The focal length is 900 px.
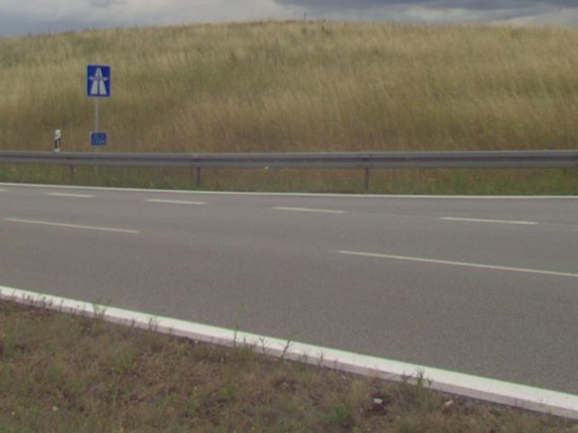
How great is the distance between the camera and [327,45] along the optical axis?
136 ft

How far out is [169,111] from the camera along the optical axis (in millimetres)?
31370

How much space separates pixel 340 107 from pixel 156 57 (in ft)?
53.5

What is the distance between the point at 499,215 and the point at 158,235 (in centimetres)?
522

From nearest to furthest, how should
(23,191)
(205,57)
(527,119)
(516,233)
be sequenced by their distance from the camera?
(516,233) → (23,191) → (527,119) → (205,57)

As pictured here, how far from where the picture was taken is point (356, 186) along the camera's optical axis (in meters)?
20.8

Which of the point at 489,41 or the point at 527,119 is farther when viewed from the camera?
the point at 489,41

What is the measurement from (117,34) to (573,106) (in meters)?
40.4

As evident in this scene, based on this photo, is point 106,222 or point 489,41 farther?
point 489,41

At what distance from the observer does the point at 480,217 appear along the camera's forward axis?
44.2 ft

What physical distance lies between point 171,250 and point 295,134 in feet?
52.0

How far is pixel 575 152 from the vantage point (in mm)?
20919

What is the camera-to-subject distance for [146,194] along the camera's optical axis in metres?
19.0

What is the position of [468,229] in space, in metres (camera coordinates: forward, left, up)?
(12.00, -2.27, -0.12)

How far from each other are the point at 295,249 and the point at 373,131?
50.3 feet

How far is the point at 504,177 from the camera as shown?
67.2ft

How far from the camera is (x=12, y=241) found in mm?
10793

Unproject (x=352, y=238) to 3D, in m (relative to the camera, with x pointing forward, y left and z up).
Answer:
(11.18, -0.74, -0.24)

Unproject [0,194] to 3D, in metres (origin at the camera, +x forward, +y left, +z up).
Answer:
(19.53, 6.46, 0.46)

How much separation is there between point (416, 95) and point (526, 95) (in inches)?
125

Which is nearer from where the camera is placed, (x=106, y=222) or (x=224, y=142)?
(x=106, y=222)

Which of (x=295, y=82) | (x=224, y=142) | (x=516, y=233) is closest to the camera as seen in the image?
(x=516, y=233)

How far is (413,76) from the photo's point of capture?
30.3 metres
